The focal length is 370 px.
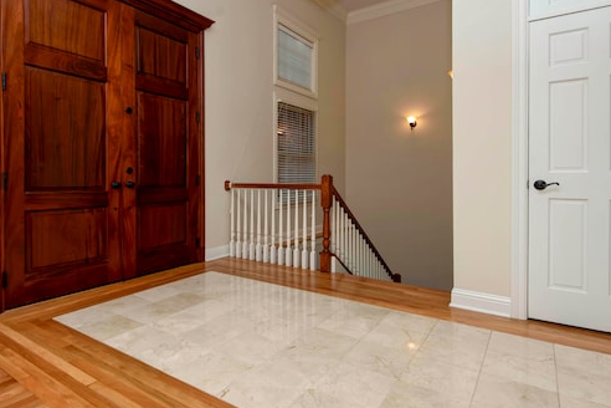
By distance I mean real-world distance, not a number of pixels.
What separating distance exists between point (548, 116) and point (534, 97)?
0.16 m

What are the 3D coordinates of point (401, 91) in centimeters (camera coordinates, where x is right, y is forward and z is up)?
(168, 665, 201)

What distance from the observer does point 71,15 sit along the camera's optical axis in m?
2.78

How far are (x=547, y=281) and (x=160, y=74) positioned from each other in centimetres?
372

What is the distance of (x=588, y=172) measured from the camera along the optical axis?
8.53 feet

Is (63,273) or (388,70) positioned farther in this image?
(388,70)

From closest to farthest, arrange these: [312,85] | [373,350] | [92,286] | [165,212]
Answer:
[373,350]
[92,286]
[165,212]
[312,85]

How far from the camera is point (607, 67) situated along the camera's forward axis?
8.22 feet

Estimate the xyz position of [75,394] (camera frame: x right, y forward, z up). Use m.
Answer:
(-1.06, 1.66, -0.87)

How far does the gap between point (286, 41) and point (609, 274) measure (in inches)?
186

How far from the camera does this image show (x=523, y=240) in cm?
279

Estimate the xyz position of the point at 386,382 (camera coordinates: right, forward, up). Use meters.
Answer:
(0.38, 1.89, -0.85)

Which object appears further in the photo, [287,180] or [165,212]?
[287,180]

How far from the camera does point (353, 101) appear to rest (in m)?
7.12

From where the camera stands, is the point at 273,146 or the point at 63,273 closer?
the point at 63,273

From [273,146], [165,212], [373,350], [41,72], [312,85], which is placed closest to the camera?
[373,350]

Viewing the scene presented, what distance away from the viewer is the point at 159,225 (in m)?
3.68

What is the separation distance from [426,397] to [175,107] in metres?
3.35

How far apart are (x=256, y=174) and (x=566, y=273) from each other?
11.1 ft

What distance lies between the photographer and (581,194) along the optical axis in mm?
2628

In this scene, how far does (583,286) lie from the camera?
267cm

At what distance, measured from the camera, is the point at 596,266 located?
262 centimetres

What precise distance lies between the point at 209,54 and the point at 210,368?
11.3ft
